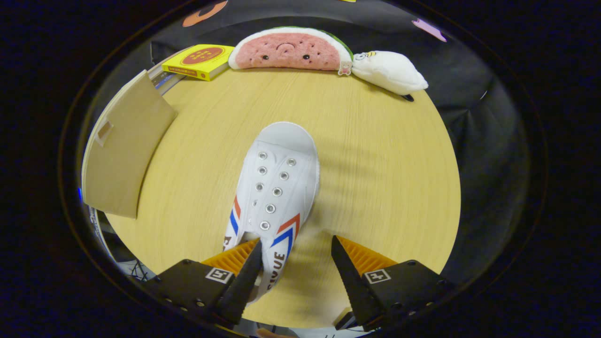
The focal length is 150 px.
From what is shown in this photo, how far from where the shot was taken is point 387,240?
160mm

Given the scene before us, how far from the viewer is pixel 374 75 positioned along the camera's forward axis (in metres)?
0.225

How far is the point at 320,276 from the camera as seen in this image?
136mm

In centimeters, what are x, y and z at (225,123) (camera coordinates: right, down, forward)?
(-13.1, -9.3, 21.2)

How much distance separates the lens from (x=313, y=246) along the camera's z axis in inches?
5.98

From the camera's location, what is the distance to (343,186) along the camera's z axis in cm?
18.4

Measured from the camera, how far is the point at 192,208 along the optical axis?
0.502ft

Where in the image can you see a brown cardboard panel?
[124, 150]

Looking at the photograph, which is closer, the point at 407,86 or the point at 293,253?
the point at 293,253

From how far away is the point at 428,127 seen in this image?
0.253 m

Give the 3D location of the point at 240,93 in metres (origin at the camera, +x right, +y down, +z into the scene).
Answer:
(-0.131, -0.184, 0.245)

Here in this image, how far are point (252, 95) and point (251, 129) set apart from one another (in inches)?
4.10

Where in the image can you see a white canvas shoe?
[277,188]

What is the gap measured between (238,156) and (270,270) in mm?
163

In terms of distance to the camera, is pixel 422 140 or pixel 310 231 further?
pixel 422 140

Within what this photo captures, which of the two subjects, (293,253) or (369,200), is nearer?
(293,253)

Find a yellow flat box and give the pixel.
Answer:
[199, 60]

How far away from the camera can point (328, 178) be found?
0.187 meters

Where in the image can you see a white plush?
(389,70)

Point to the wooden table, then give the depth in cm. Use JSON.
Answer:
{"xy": [375, 178], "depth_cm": 19.3}

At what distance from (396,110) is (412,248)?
307mm

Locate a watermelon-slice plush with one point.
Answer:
[288,49]

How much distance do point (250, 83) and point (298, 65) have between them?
117 mm
